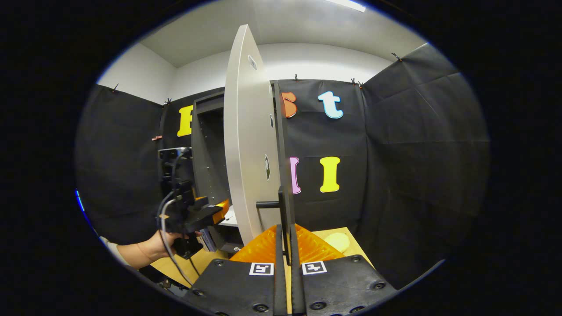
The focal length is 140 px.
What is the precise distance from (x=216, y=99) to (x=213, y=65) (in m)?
1.080

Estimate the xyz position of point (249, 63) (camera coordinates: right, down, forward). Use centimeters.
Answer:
(-4.7, -16.1, 15.3)

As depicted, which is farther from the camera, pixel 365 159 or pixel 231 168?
pixel 365 159

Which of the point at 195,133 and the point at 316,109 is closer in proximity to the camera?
the point at 195,133

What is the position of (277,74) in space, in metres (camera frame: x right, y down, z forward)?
(-0.040, -0.844, 0.989)

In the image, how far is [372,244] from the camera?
0.761 metres

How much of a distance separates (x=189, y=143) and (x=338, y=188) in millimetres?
1207

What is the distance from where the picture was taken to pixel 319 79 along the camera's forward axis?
940 mm

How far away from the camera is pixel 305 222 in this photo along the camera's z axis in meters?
0.998

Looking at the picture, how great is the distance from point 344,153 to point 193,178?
3.813 ft

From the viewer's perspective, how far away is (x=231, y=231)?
22.69 inches

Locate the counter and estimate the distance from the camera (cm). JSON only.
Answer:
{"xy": [356, 248], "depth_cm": 54.0}

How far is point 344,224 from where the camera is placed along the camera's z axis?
3.248ft

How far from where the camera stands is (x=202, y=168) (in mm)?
511

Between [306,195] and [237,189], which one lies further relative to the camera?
[306,195]

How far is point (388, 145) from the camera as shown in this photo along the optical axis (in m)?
0.710

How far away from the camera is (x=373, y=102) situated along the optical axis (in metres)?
0.791

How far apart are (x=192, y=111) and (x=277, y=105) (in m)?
0.357
